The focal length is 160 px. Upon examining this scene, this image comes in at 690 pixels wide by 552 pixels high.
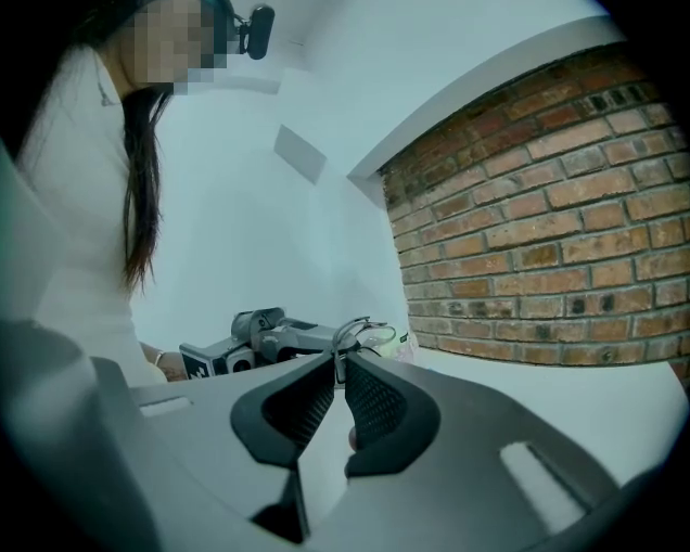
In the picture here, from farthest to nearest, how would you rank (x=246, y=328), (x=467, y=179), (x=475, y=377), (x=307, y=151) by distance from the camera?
1. (x=307, y=151)
2. (x=467, y=179)
3. (x=475, y=377)
4. (x=246, y=328)

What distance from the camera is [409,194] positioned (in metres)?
0.505

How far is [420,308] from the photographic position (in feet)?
1.755

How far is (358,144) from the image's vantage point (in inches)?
17.39

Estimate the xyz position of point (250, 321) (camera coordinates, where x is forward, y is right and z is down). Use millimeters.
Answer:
(159, -102, 49)

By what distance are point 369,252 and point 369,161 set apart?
1.017 feet

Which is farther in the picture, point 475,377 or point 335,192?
point 335,192

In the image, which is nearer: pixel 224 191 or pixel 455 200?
pixel 455 200

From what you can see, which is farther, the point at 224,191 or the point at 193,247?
the point at 224,191

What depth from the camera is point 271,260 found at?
486mm

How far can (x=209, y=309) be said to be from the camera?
0.395 meters

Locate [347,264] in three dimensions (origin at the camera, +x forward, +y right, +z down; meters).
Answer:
(0.527, 0.009, -0.039)

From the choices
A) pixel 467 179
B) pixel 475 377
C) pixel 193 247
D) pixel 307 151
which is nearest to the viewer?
pixel 475 377

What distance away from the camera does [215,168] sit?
0.430 metres

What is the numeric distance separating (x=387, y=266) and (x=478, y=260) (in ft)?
0.963

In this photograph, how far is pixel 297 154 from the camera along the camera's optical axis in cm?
52.7

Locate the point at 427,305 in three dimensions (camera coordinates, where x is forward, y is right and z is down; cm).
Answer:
(50.7, 27.6, 9.8)

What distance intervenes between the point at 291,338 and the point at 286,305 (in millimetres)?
352

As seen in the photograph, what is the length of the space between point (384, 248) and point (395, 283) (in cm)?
13.3

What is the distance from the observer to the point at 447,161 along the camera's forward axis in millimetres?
371

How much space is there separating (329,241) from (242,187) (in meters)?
0.363

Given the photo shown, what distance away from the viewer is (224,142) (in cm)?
44.4

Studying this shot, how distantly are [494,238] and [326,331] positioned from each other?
0.443 m
